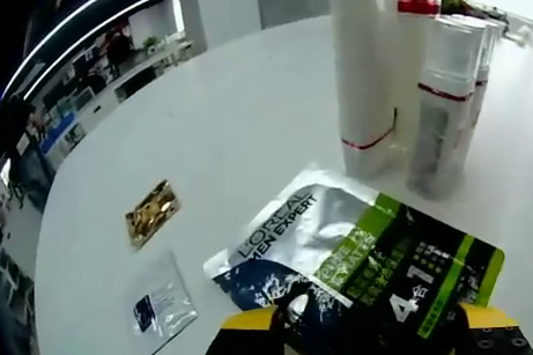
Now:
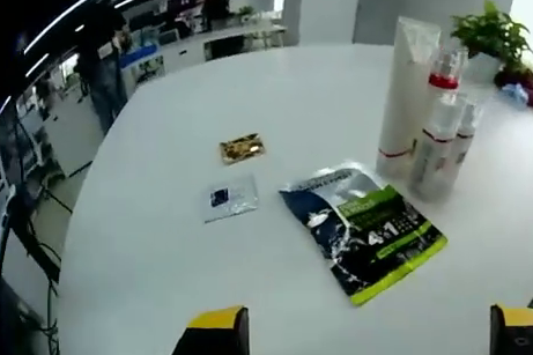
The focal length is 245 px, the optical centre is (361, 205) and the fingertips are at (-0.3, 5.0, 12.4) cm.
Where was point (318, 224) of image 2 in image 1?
[297, 320]
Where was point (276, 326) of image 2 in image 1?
out of view
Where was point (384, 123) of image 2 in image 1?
[342, 93]
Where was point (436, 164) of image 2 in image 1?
[454, 140]
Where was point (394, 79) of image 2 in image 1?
[346, 11]
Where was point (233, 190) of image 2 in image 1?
[156, 293]
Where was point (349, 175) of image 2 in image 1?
[312, 199]
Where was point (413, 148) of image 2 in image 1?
[394, 123]
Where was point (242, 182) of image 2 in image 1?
[162, 271]
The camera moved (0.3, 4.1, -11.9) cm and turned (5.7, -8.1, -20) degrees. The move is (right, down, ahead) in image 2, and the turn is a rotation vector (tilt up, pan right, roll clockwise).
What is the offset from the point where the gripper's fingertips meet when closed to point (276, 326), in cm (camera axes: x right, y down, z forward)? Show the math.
Same point in image 1: out of view, so can't triangulate
Estimated depth ≈ 16.5 cm
Right of the camera ≈ -6.6 cm
Down from the camera ≈ 9.4 cm
Offset = (right, down, depth) - fingertips = (-6.6, 9.4, 16.5) - (-0.3, 5.0, 12.4) = (-6.3, 4.4, 4.1) cm
Between the fingers? no
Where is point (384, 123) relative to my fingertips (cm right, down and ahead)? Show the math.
Same point in image 1: (342, 93)
Lens distortion: small
Without the rotation = (342, 93) rotated by (-5.7, 8.1, 20) degrees = (410, 126)
Disparity in x = 410 - 384 = 26 px
Pixels from centre = 410 - 361 = 49 px
Depth = (focal length * move right - pixels from centre * move ahead) / disparity = (245 * 0.3 - 49 * (-11.9)) / 26 = (73.5 - (-583.1)) / 26 = 656.6 / 26 = 25.3 cm
Right of the camera ≈ 2.4 cm
Down from the camera ≈ -8.8 cm
Offset = (right, down, depth) - fingertips = (2.4, -8.8, 25.3) - (-0.3, 5.0, 12.4) = (2.7, -13.8, 12.9) cm
Between the fingers? no
